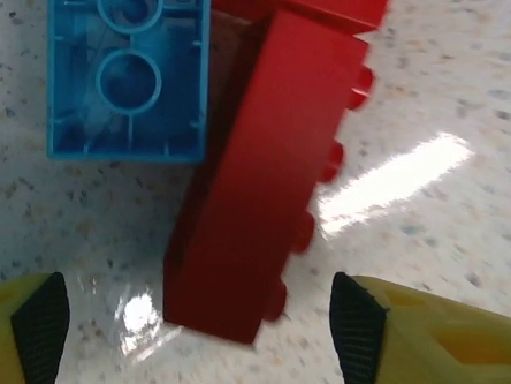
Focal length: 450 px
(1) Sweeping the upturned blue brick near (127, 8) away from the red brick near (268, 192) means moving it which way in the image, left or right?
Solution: left
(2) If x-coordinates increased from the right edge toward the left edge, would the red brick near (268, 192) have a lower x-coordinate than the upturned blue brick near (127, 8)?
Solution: yes
